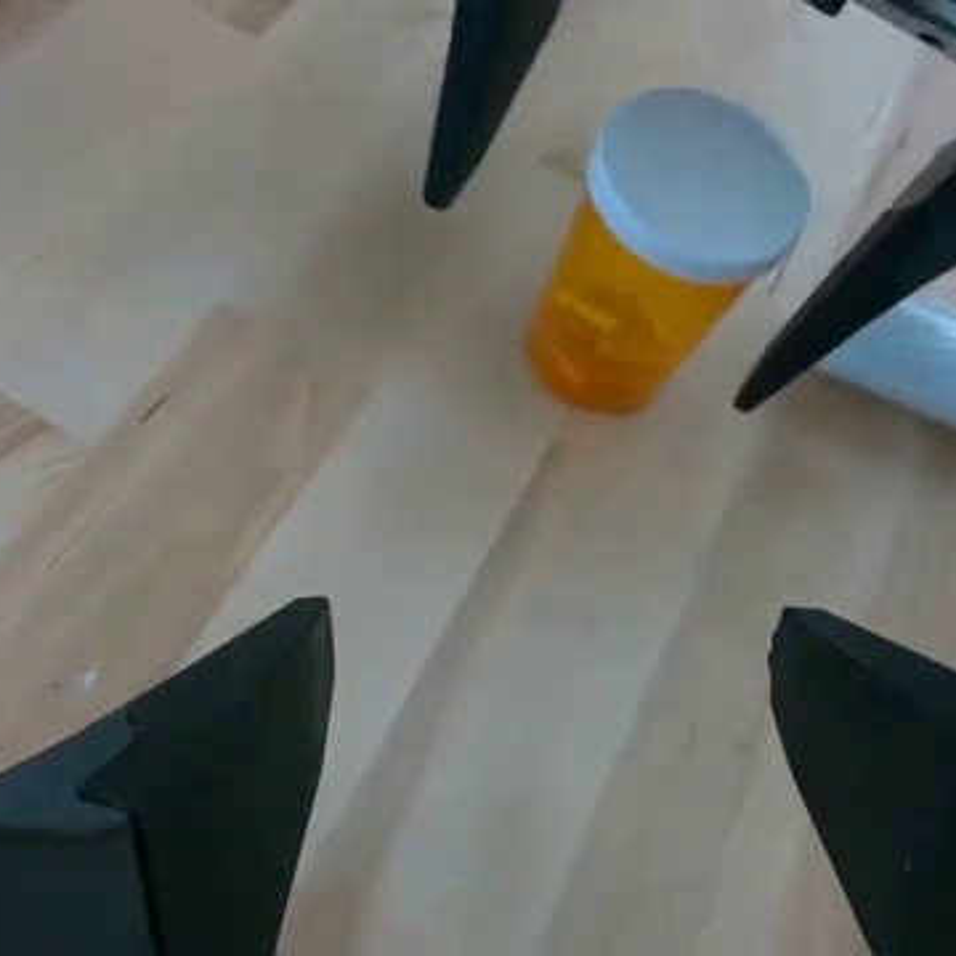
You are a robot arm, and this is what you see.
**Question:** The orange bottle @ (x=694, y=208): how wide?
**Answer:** 1.4 in

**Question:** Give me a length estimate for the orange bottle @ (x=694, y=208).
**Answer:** 2.8 in

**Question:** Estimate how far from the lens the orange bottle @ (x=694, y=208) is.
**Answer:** 6.4 in

